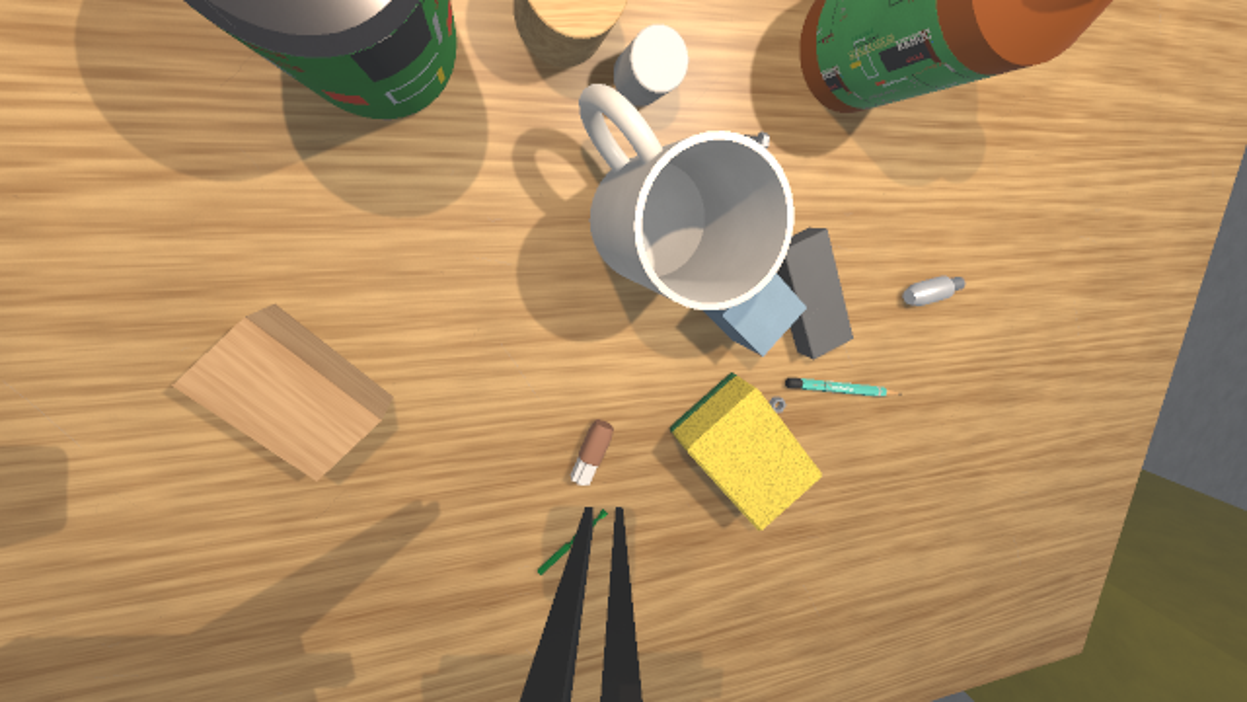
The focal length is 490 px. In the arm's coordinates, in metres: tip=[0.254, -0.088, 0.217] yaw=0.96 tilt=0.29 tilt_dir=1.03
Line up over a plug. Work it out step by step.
Plug: pixel (591, 451)
Where the gripper would land: (552, 381)
Gap right in the picture ≈ 0.020 m
Gap up in the picture ≈ -0.041 m
Picture right, in the arm's axes = (cos(yaw), sin(yaw)) = (cos(0.96), sin(0.96)) = (0.574, 0.819)
Picture up, in the arm's axes = (-sin(yaw), cos(yaw)) = (-0.819, 0.574)
Move = gap right · picture right + gap up · picture up = 0.020 · (0.574, 0.819) + (-0.041) · (-0.819, 0.574) = (0.045, -0.007) m
Goal = tip + move = (0.254, -0.088) + (0.045, -0.007) = (0.299, -0.095) m
Length of the move = √(0.045² + (-0.007)²) = 0.046 m
Already lined up (within 0.02 m)? 0.046 ≥ 0.02, so no
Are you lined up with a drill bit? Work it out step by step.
Drill bit: pixel (564, 548)
Where the gripper would land: (552, 381)
Gap right in the picture ≈ 0.003 m
Gap up in the picture ≈ -0.115 m
Picture right, in the arm's axes = (cos(yaw), sin(yaw)) = (cos(0.96), sin(0.96)) = (0.574, 0.819)
Picture up, in the arm's axes = (-sin(yaw), cos(yaw)) = (-0.819, 0.574)
Move = gap right · picture right + gap up · picture up = 0.003 · (0.574, 0.819) + (-0.115) · (-0.819, 0.574) = (0.096, -0.064) m
Goal = tip + move = (0.254, -0.088) + (0.096, -0.064) = (0.350, -0.152) m
Length of the move = √(0.096² + (-0.064)²) = 0.115 m
Lined up (within 0.02 m)? 0.115 ≥ 0.02, so no
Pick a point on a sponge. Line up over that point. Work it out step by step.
Sponge: pixel (747, 449)
Where the gripper would land: (552, 381)
Gap right in the picture ≈ 0.112 m
Gap up in the picture ≈ -0.042 m
Picture right, in the arm's axes = (cos(yaw), sin(yaw)) = (cos(0.96), sin(0.96)) = (0.574, 0.819)
Picture up, in the arm's axes = (-sin(yaw), cos(yaw)) = (-0.819, 0.574)
Move = gap right · picture right + gap up · picture up = 0.112 · (0.574, 0.819) + (-0.042) · (-0.819, 0.574) = (0.099, 0.068) m
Goal = tip + move = (0.254, -0.088) + (0.099, 0.068) = (0.353, -0.020) m
Length of the move = √(0.099² + 0.068²) = 0.120 m
Already lined up (within 0.02 m)? 0.120 ≥ 0.02, so no
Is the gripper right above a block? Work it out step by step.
Block: pixel (760, 316)
Where the gripper would land: (552, 381)
Gap right in the picture ≈ 0.113 m
Gap up in the picture ≈ 0.041 m
Picture right, in the arm's axes = (cos(yaw), sin(yaw)) = (cos(0.96), sin(0.96)) = (0.574, 0.819)
Picture up, in the arm's axes = (-sin(yaw), cos(yaw)) = (-0.819, 0.574)
Move = gap right · picture right + gap up · picture up = 0.113 · (0.574, 0.819) + 0.041 · (-0.819, 0.574) = (0.031, 0.116) m
Goal = tip + move = (0.254, -0.088) + (0.031, 0.116) = (0.285, 0.028) m
Length of the move = √(0.031² + 0.116²) = 0.120 m
Lined up (within 0.02 m)? 0.120 ≥ 0.02, so no
